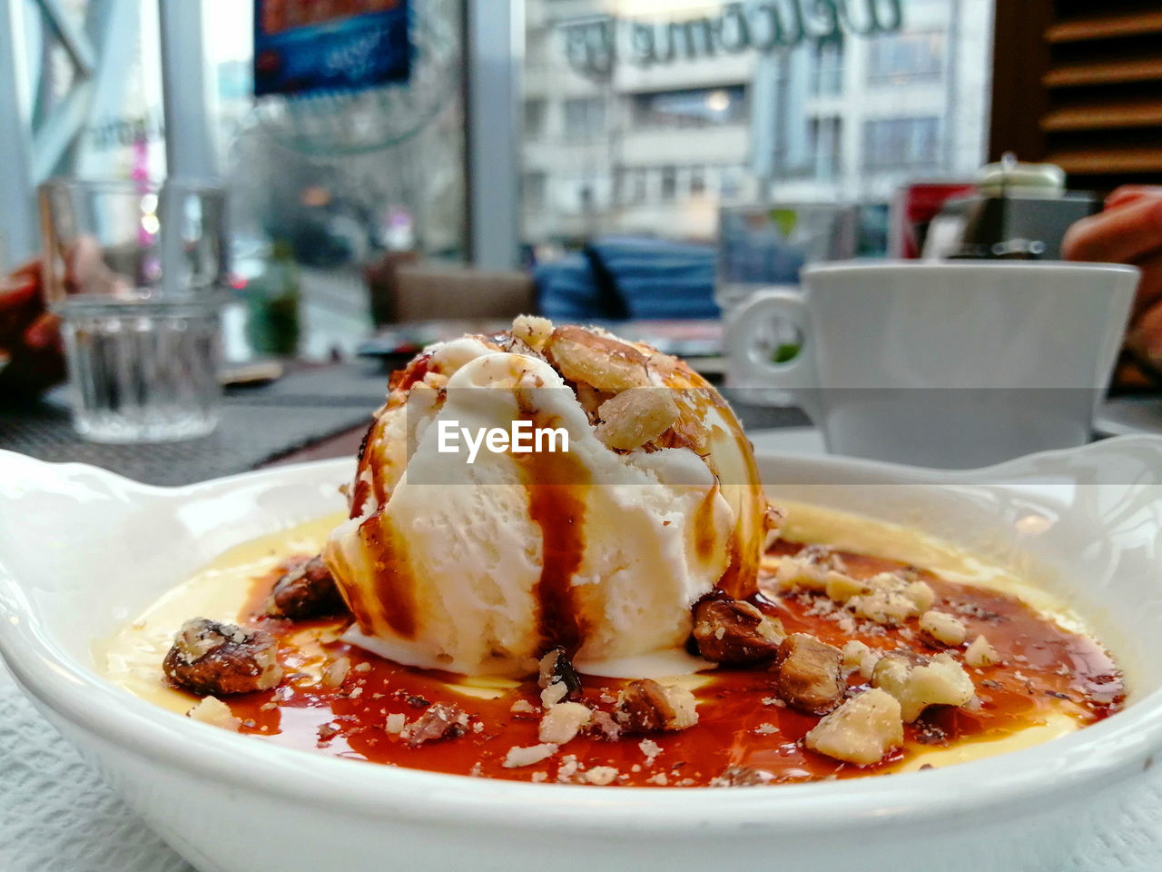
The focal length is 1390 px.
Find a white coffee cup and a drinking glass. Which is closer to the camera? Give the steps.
White coffee cup: pixel (944, 355), depth ≈ 38.1 cm
Drinking glass: pixel (137, 302), depth ≈ 49.8 cm
Comparison: 38.1 < 49.8
Closer to the camera: white coffee cup
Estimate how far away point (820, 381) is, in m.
0.41
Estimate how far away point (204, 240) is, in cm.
50.2
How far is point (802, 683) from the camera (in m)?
0.23
